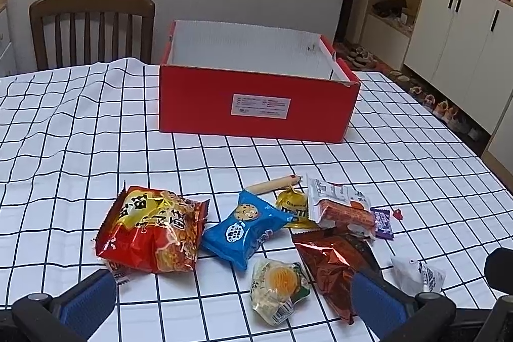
Q: How far from the egg-picture pack @ column 278, row 291 is the white pack @ column 417, row 274 in millimetres?
A: ~145 millimetres
Q: Compute the depth of the egg-picture pack @ column 278, row 291 in camera coordinates. Answer in millimetres.
A: ~325 millimetres
Q: Could you tell me the width of the red-orange bag @ column 152, row 237 in millimetres?
A: ~94 millimetres
Q: Please estimate how far the dark red foil pack @ column 332, row 267 lies from the wooden chair @ column 92, row 2. Answer in millimetres.
A: ~1180 millimetres
Q: Judging from the image, how far is the empty red box @ column 257, row 97 from the white-and-red pack @ column 342, row 210 in millimetres?
A: ~201 millimetres
